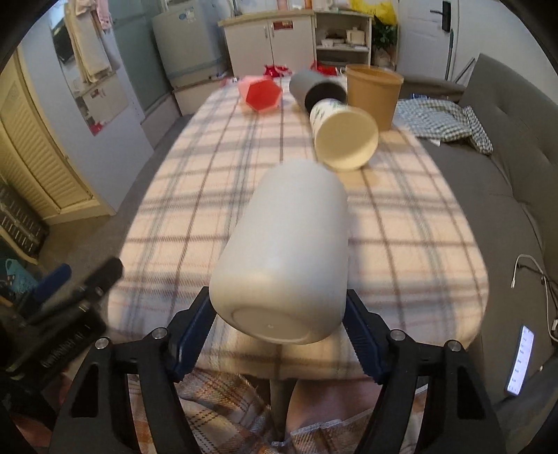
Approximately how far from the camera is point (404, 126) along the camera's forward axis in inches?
11.12

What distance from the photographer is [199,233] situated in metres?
0.202

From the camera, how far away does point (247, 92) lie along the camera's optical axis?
299 millimetres

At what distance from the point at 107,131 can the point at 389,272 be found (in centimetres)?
144.3

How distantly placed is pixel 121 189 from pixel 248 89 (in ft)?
3.891

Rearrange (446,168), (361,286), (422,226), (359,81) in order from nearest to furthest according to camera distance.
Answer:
1. (361,286)
2. (422,226)
3. (359,81)
4. (446,168)

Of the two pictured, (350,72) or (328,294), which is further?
(350,72)

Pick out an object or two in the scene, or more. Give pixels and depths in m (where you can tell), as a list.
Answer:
- grey sofa (488,182)
- plaid-covered table (216,168): 0.257 m
- grey cup (317,89): 0.272 m
- plain white cup (286,251): 0.087 m
- phone (521,360)
- brown paper tub (373,94): 0.224 m

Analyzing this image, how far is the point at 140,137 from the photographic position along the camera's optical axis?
115.5 centimetres

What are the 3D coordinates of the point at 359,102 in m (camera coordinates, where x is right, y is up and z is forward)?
(0.113, 0.187, 0.248)

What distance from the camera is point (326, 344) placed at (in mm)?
134

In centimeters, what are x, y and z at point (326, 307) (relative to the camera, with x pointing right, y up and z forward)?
(2.0, -3.0, 8.4)

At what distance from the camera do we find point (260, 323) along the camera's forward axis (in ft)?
0.304

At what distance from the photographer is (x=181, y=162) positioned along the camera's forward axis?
0.907ft

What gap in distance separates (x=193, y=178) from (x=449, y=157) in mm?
772

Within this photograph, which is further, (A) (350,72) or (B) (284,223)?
(A) (350,72)

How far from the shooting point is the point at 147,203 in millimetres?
238
